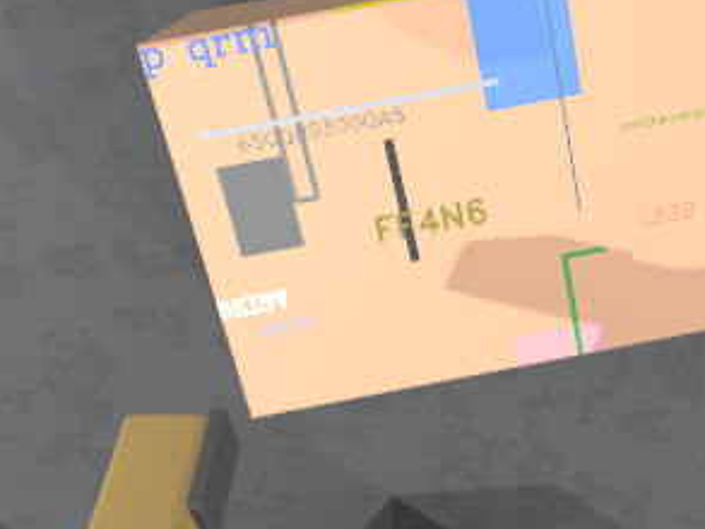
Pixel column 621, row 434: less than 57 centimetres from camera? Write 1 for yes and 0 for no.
1
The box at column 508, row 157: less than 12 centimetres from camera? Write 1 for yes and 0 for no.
0
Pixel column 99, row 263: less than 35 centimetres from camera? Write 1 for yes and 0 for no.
1
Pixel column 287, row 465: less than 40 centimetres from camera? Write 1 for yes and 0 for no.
1
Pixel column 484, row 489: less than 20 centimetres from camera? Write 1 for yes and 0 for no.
0
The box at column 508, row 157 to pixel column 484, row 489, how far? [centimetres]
10.4 centimetres.
